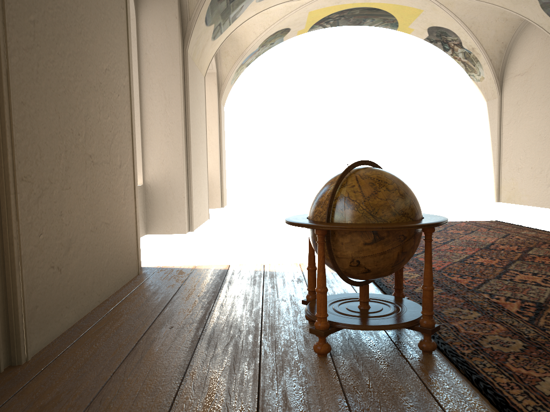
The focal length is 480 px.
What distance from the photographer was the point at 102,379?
3.17 meters

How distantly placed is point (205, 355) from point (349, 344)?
1.12 meters

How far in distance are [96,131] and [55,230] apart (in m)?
1.44

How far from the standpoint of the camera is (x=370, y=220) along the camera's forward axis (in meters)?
3.39

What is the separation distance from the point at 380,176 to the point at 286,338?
1.52m

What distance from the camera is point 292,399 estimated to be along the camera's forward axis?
2.85 metres

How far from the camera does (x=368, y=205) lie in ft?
11.2

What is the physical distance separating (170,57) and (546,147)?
1267 cm

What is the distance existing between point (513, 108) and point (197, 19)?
13009mm

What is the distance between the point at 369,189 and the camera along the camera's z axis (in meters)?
3.47

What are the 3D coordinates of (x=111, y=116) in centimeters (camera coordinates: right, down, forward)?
(-190, -116, 557)

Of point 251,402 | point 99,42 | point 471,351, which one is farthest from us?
point 99,42

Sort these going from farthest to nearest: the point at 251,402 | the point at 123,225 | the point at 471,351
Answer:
1. the point at 123,225
2. the point at 471,351
3. the point at 251,402

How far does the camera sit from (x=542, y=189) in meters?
16.2

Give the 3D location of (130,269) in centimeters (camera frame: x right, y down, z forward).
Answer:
(-188, 70, 620)

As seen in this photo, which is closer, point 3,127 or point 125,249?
point 3,127

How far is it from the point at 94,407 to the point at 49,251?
1.61 metres

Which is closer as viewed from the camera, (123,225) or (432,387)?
(432,387)

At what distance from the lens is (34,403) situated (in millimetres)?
2855

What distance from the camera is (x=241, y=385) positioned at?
10.0 ft

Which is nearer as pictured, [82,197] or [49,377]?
[49,377]

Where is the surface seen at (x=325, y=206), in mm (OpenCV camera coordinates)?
(377, -70, 3579)

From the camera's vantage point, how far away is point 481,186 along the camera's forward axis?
20.6m
